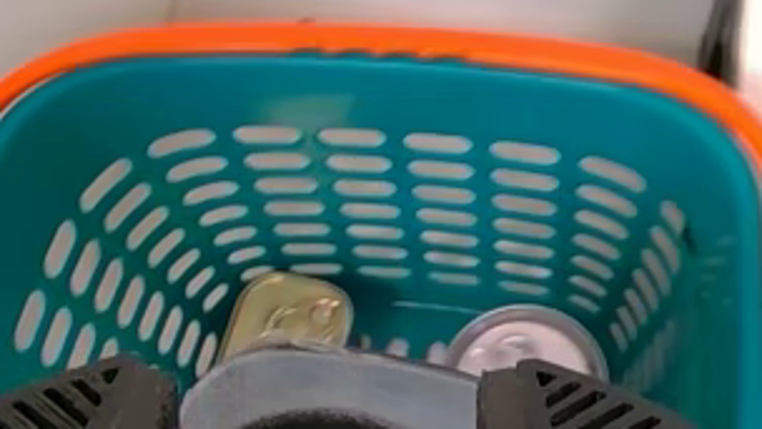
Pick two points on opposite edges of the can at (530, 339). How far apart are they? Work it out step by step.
Real size ~ 4.7 cm
Opposite edges: (458, 337), (595, 342)
Size in pixels = sqrt((595 - 458)**2 + (342 - 337)**2) = 137 px
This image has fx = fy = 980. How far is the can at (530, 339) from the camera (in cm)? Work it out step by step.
Distance = focal length * real size / size in pixels = 980 * 4.7 / 137 = 33.6 cm
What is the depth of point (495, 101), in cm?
35.3
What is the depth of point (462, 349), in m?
0.335
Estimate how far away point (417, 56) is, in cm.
34.8
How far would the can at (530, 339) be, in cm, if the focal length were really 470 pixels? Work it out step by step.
Distance = focal length * real size / size in pixels = 470 * 4.7 / 137 = 16.1 cm
